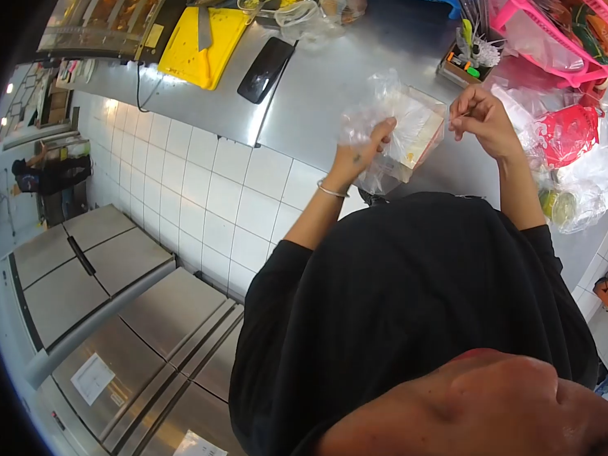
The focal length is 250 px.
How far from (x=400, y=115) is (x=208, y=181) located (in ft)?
5.718

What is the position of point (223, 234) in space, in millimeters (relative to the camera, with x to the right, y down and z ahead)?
(-644, 55, 1936)

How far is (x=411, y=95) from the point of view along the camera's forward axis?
35.9 centimetres

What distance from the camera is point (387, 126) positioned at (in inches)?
13.53

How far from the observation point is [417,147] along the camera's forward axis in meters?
0.374

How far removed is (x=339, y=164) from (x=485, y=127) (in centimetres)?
22.2

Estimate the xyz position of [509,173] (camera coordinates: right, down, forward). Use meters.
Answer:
(0.302, -0.085, 0.276)

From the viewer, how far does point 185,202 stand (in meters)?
2.012

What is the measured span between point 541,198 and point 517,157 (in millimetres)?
253

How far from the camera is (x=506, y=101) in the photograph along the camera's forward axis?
0.335 metres

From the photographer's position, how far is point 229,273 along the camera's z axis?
6.559 ft

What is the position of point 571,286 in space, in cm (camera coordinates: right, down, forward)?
(76.3, 18.7, 40.1)

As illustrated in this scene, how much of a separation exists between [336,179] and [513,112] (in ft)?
1.313

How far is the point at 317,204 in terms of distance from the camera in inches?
15.13

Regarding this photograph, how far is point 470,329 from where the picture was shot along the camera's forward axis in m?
0.148

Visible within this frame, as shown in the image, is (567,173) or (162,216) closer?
(567,173)

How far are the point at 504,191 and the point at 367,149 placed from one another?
234 millimetres

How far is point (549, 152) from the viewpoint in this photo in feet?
1.003

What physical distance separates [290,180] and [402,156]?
48.09 inches
